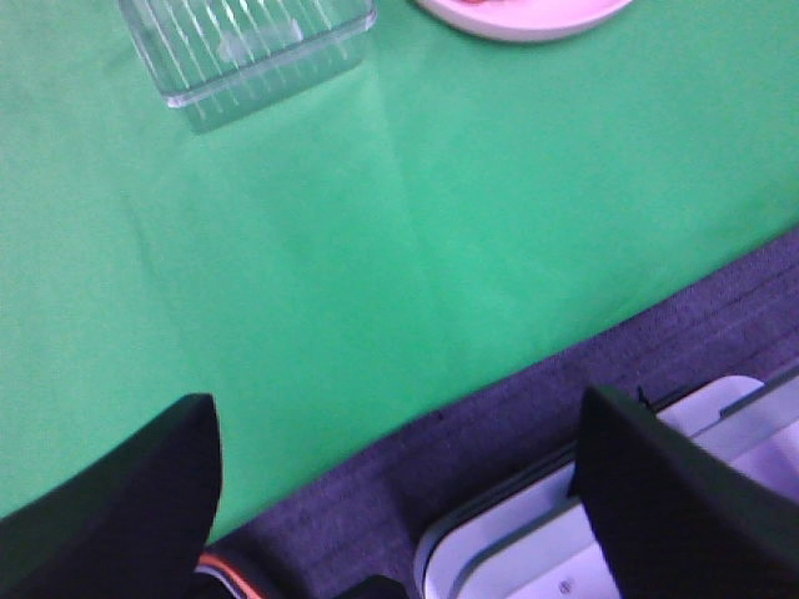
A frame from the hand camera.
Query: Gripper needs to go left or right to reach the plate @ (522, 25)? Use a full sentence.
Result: To center on the plate @ (522, 25), the arm must translate right.
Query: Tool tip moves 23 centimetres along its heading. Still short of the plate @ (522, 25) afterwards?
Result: yes
